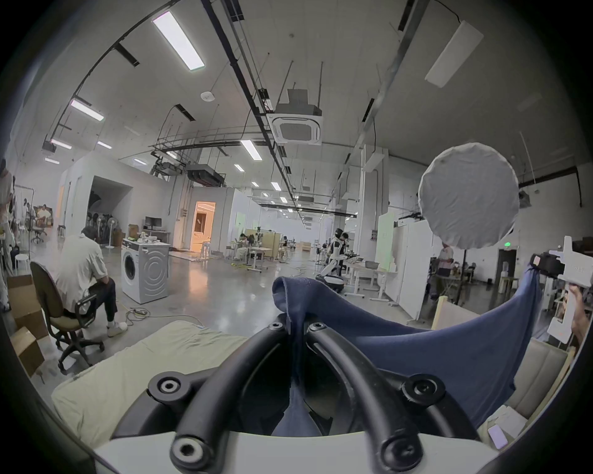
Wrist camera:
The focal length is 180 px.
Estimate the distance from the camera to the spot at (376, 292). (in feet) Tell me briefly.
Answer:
Approximately 13.9 feet.
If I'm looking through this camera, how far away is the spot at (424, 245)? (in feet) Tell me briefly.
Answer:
Close to 8.1 feet.
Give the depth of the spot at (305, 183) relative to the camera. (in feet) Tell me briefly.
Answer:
Maybe 26.3 feet.
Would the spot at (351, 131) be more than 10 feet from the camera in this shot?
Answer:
Yes.
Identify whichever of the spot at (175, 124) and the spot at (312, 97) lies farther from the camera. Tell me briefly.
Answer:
Farther: the spot at (175, 124)
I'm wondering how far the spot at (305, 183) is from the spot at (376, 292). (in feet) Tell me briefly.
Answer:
roughly 18.8 feet
